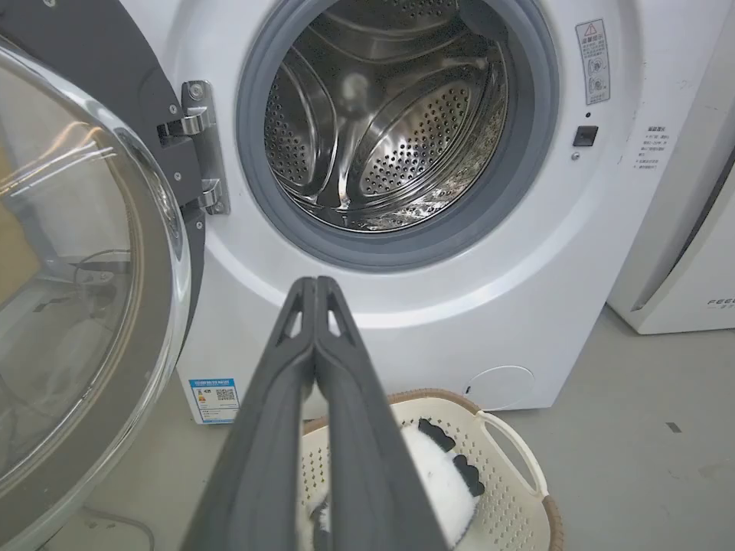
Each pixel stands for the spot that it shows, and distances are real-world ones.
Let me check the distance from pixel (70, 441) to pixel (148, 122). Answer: 25.4 cm
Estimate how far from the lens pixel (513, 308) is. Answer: 52.3 cm
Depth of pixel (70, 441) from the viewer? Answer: 25.3 cm
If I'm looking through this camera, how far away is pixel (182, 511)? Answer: 51.3 cm
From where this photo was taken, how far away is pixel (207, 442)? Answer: 60.1 cm
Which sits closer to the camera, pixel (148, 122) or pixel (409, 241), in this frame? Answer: pixel (148, 122)
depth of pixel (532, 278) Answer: 49.7 cm
